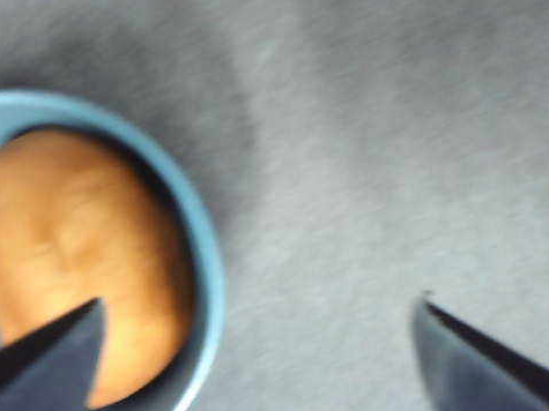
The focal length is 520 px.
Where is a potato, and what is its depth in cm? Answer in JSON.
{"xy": [78, 258], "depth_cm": 15.5}
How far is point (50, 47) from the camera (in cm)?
20.5
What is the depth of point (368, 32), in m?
0.20
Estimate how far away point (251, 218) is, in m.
0.21
